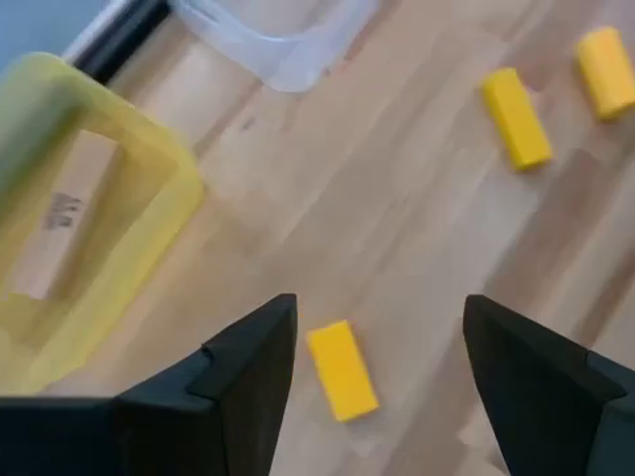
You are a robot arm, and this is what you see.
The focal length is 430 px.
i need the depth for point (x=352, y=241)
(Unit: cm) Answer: 31 centimetres.
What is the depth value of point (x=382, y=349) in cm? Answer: Approximately 30 centimetres.
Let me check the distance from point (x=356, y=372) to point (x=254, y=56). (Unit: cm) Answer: Estimated: 25 centimetres.
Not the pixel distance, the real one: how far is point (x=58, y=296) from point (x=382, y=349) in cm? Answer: approx 23 centimetres
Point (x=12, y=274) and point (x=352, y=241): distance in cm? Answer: Close to 23 centimetres.
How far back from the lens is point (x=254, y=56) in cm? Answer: 34 centimetres.
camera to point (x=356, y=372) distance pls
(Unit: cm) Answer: Depth: 28 centimetres.
